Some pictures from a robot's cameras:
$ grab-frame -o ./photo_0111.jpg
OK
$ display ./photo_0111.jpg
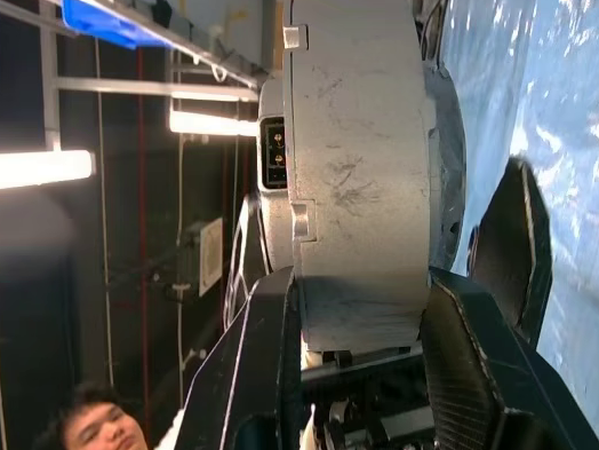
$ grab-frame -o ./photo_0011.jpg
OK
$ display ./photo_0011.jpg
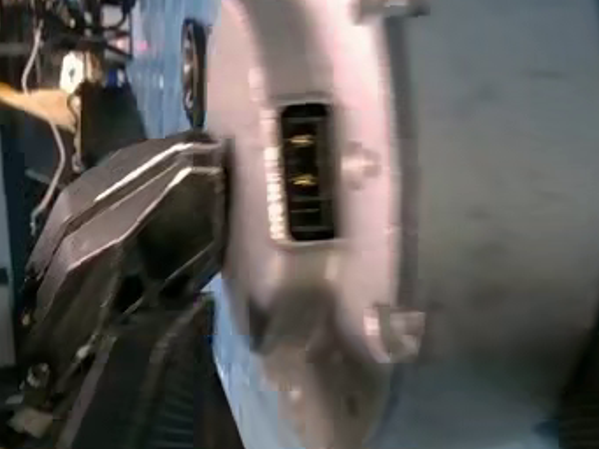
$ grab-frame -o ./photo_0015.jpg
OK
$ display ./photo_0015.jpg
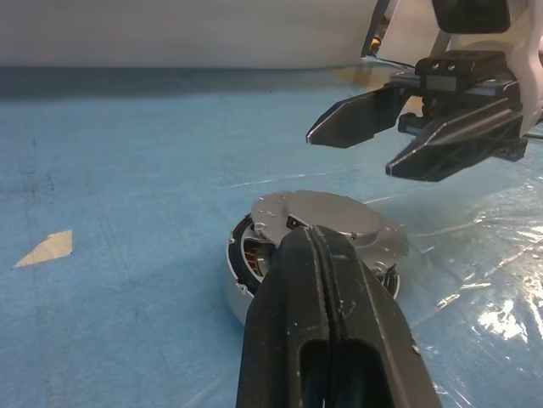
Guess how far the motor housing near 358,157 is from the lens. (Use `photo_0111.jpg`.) Approx. 3 inches
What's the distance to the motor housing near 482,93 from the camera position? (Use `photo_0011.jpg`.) Approx. 3 inches
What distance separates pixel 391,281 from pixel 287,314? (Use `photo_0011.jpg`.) Approx. 1 inch
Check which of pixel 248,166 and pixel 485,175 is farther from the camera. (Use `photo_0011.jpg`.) Pixel 248,166
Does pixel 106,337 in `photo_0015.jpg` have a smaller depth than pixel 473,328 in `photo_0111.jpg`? No
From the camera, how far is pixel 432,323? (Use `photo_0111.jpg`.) Approx. 3 inches
